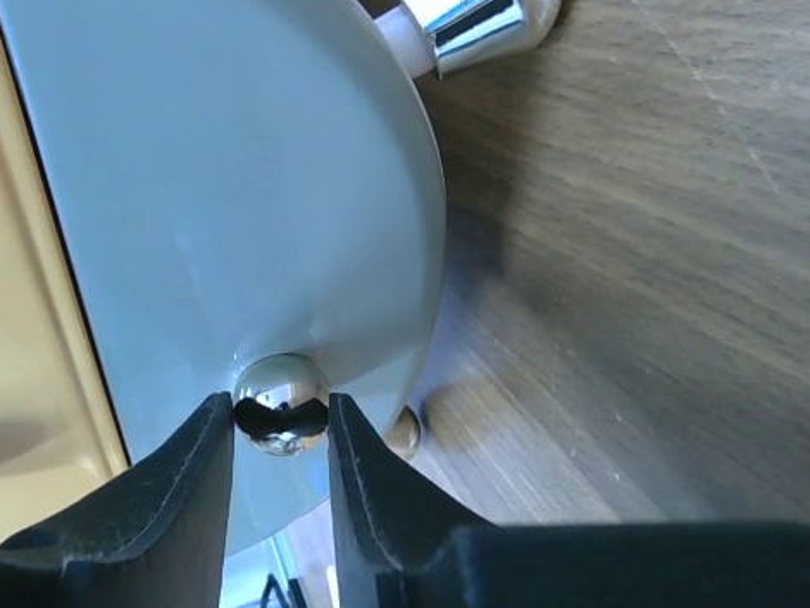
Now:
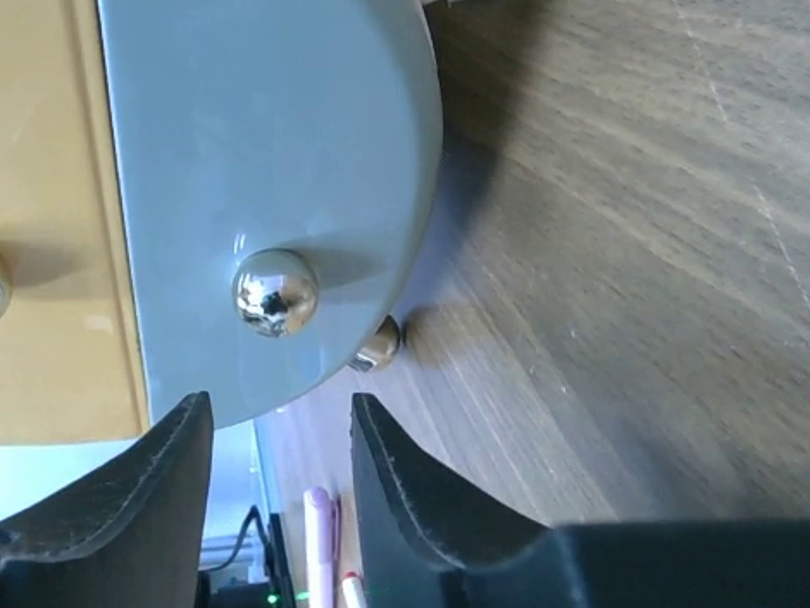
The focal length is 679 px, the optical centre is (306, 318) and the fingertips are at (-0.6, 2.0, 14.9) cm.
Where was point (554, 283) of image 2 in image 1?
[584, 361]
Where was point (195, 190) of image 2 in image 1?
[178, 308]
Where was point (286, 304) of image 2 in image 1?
[297, 415]
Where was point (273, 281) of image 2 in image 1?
[280, 392]
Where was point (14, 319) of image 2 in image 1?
out of view
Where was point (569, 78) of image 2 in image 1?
[566, 143]
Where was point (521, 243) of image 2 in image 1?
[537, 317]
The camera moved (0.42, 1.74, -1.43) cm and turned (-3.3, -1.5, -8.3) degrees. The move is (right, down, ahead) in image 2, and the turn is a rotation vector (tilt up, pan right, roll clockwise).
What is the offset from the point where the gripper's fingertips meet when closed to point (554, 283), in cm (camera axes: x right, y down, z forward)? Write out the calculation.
Match in image 1: (584, 361)
Lens distortion: small
With the camera's turn undone = (584, 361) rotated by (3.3, 1.5, 8.3) degrees = (597, 363)
Disparity in y = 363 - 283 = 80 px
Pixels from centre = 363 - 318 = 45 px
Depth = (focal length * move down - pixels from centre * move ahead) / disparity = (679 * 1.74 - 45 * (-1.43)) / 80 = (1181.46 - (-64.35)) / 80 = 1245.81 / 80 = 15.6 cm
Right of the camera = (x - centre x) * depth / focal length = (554 - 306) * 15.6 / 679 = 5.7 cm
Down from the camera = (y - centre y) * depth / focal length = (283 - 318) * 15.6 / 679 = -0.8 cm
Offset = (right, down, depth) - fingertips = (5.7, -0.8, 15.6) - (-0.6, 2.0, 14.9) = (6.3, -2.8, 0.7) cm
Is that point where the fingertips would close? no
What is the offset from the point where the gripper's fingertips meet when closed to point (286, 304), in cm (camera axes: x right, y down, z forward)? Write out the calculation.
Match in image 1: (297, 415)
Lens distortion: small
With the camera's turn undone = (297, 415) rotated by (3.3, 1.5, 8.3) degrees = (304, 374)
Disparity in y = 374 - 304 = 70 px
Pixels from centre = 374 - 318 = 56 px
Depth = (focal length * move down - pixels from centre * move ahead) / disparity = (679 * 1.74 - 56 * (-1.43)) / 70 = (1181.46 - (-80.08)) / 70 = 1261.54 / 70 = 18.0 cm
Right of the camera = (x - centre x) * depth / focal length = (286 - 306) * 18.0 / 679 = -0.5 cm
Down from the camera = (y - centre y) * depth / focal length = (304 - 318) * 18.0 / 679 = -0.4 cm
Offset = (right, down, depth) - fingertips = (-0.5, -0.4, 18.0) - (-0.6, 2.0, 14.9) = (0.1, -2.4, 3.1) cm
Is that point where the fingertips would close? no
